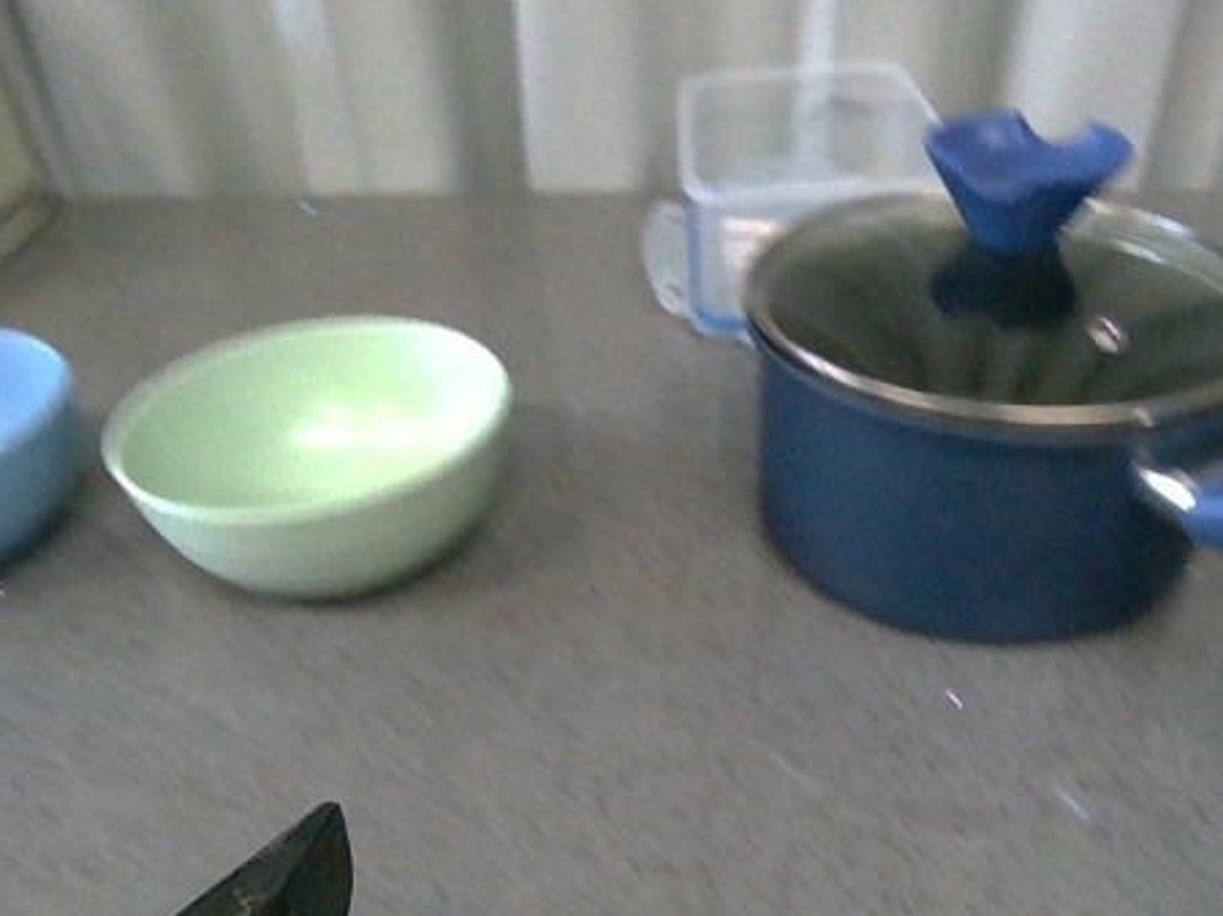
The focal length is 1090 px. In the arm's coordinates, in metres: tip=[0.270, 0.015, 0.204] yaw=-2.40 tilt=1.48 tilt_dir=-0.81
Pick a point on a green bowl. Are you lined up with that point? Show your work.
Green bowl: pixel (311, 449)
Where the gripper would land, going straight down: below the picture
Error right in the picture ≈ -0.189 m
Error up in the picture ≈ 0.348 m
Picture right, in the arm's axes = (cos(yaw), sin(yaw)) = (cos(-2.40), sin(-2.40)) = (-0.737, -0.675)
Picture up, in the arm's axes = (-sin(yaw), cos(yaw)) = (0.675, -0.737)
Move = error right × picture right + error up × picture up = -0.189 × (-0.737, -0.675) + 0.348 × (0.675, -0.737) = (0.374, -0.129) m
Goal = tip + move = (0.270, 0.015) + (0.374, -0.129) = (0.644, -0.114) m
Length of the move = √(0.374² + (-0.129)²) = 0.396 m
Lined up (within 0.02 m)? 0.396 ≥ 0.02, so no
